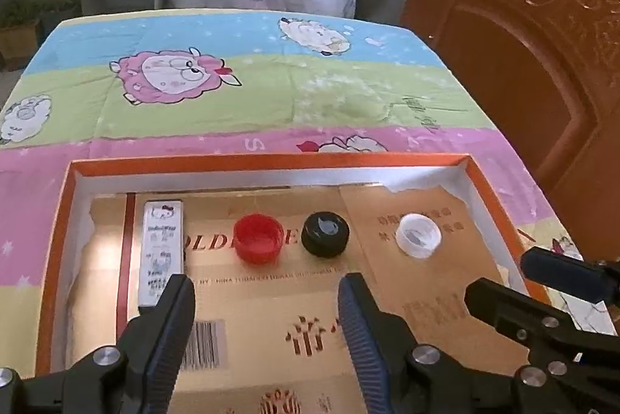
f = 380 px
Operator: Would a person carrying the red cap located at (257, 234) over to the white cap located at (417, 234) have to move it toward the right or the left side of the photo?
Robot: right
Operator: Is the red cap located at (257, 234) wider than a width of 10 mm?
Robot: Yes
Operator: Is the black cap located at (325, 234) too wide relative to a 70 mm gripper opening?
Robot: No
